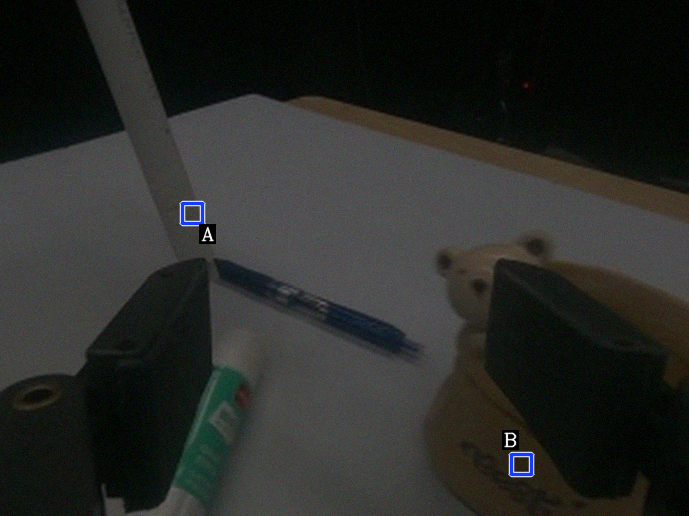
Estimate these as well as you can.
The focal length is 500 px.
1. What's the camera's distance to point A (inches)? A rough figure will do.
6 inches
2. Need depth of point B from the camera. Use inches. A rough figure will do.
6 inches
